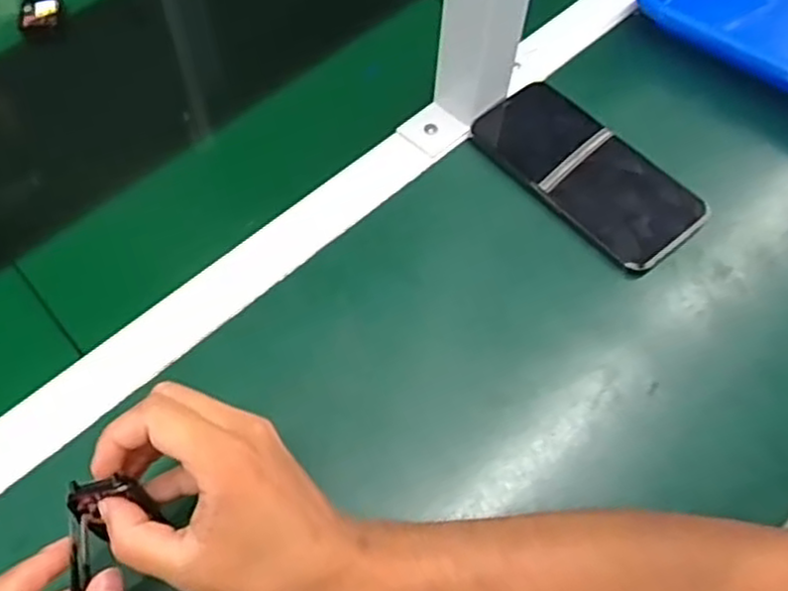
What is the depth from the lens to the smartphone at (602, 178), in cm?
50.8
